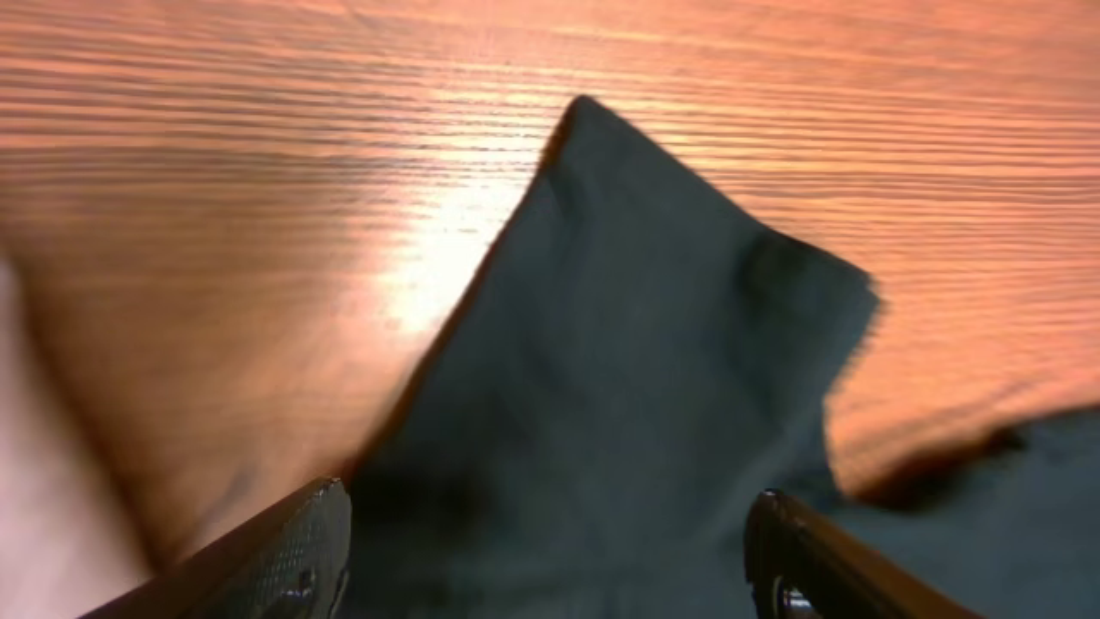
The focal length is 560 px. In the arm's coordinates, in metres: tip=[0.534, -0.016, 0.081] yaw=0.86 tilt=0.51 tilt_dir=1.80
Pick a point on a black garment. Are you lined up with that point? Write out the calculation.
Black garment: at (631, 370)
Spot straight below the gripper: (461, 402)
Gap right in the image ≈ 0.061 m
Gap up in the image ≈ 0.008 m
Image right, in the arm's axes = (cos(yaw), sin(yaw)) = (cos(0.86), sin(0.86)) = (0.652, 0.758)
Image up, in the arm's axes = (-sin(yaw), cos(yaw)) = (-0.758, 0.652)
Move = gap right · image right + gap up · image up = 0.061 · (0.652, 0.758) + 0.008 · (-0.758, 0.652) = (0.034, 0.051) m
Target = tip + move = (0.534, -0.016) + (0.034, 0.051) = (0.568, 0.035) m
Length of the move = √(0.034² + 0.051²) = 0.061 m
Lined up (within 0.02 m)? 0.061 ≥ 0.02, so no
